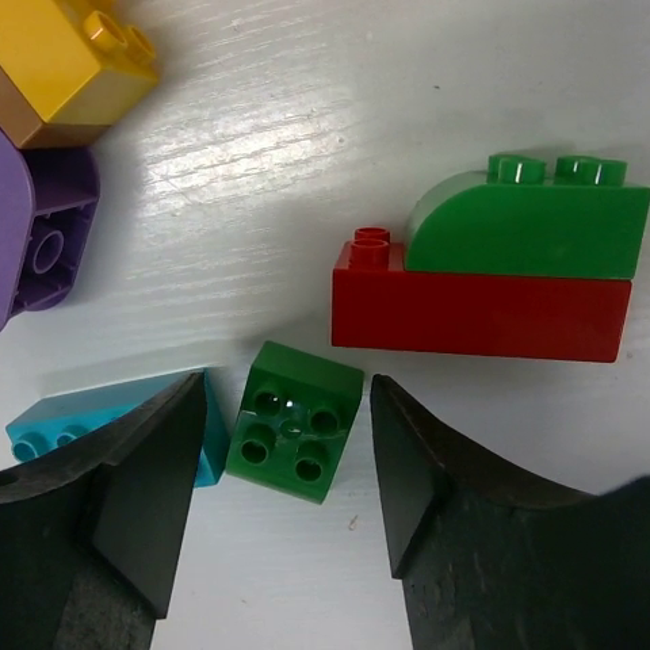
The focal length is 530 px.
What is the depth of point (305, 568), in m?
0.187
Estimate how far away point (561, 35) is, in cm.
12.3
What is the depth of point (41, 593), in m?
0.062
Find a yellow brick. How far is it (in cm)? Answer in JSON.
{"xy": [80, 64], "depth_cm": 11.3}
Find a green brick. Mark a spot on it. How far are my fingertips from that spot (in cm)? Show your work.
Where the fingertips would meet: at (286, 389), depth ≈ 14.9 cm
Green brick: at (302, 398), depth ≈ 14.5 cm
Ahead = object depth − fingertip depth = 14.5 − 14.9 = -0.4 cm
Right of the fingertips ≈ 0.5 cm
Down from the fingertips ≈ 0.2 cm
Straight-line distance = √(ahead² + right² + down²) = √((-0.4)² + 0.5² + 0.2²) = 0.7 cm
